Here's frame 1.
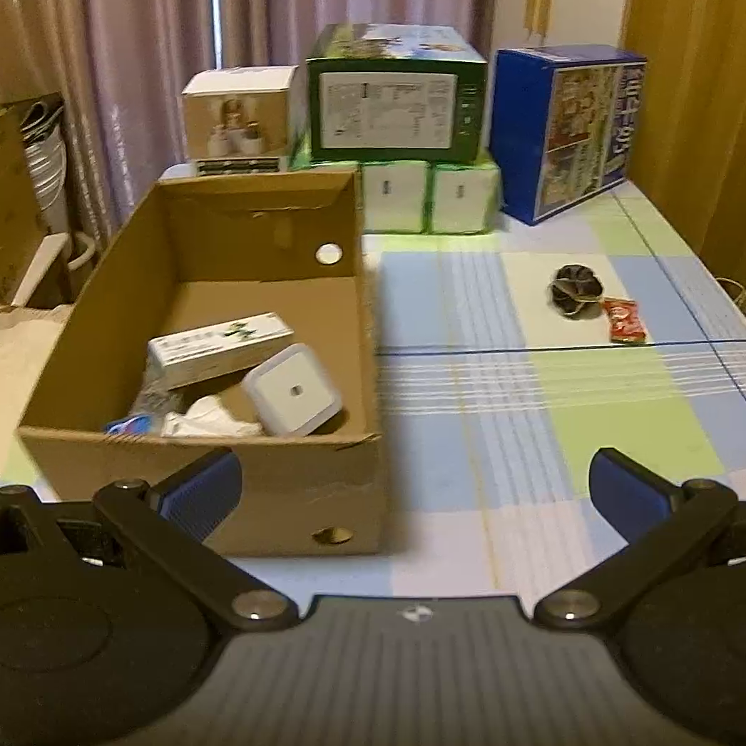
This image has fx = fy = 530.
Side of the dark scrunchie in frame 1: right.
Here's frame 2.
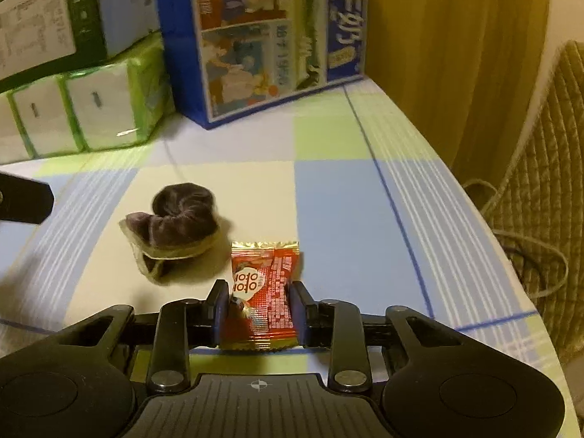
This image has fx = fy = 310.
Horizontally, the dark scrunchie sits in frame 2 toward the left.
